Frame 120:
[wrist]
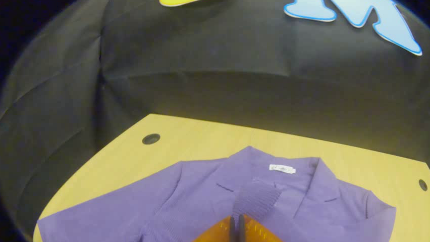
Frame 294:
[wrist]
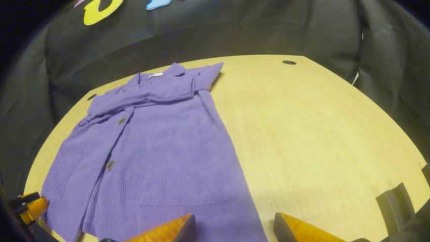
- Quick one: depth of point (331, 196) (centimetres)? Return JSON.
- {"answer_cm": 13.4}
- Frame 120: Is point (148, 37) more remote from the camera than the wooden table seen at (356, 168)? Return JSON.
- {"answer": true}
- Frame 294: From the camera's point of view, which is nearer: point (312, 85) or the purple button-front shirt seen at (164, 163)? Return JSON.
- {"answer": "purple button-front shirt seen at (164, 163)"}
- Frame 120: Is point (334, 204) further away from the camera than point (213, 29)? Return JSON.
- {"answer": false}
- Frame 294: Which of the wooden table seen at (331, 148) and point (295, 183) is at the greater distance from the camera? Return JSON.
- {"answer": "wooden table seen at (331, 148)"}
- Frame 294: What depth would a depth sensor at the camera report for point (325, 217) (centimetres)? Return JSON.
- {"answer_cm": 11.4}
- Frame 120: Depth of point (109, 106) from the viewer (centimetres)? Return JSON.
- {"answer_cm": 72.5}
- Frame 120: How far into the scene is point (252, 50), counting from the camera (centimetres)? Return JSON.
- {"answer_cm": 34.2}
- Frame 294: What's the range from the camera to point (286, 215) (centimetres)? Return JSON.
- {"answer_cm": 11.1}
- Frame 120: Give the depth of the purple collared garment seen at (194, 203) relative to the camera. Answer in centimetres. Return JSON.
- {"answer_cm": 23.1}
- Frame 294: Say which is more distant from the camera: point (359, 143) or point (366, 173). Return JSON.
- {"answer": "point (359, 143)"}
